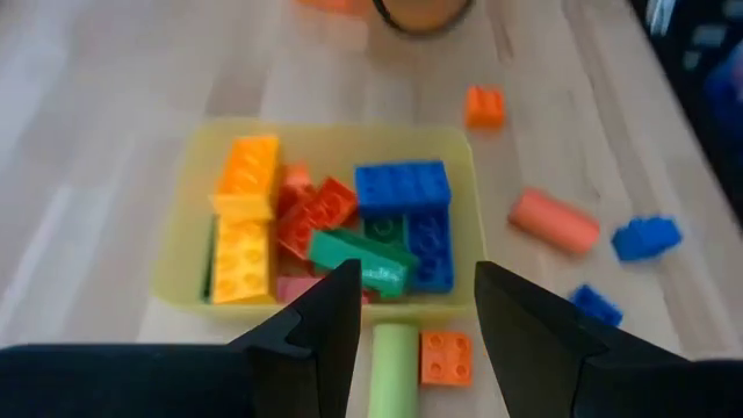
the small orange square block at (447, 357) - width: 1.2 in
est. distance the pale green cylinder block at (392, 366) to the small orange square block at (447, 357): 1.4 in
distance camera to the translucent yellow plastic bin at (174, 251): 8.6 in
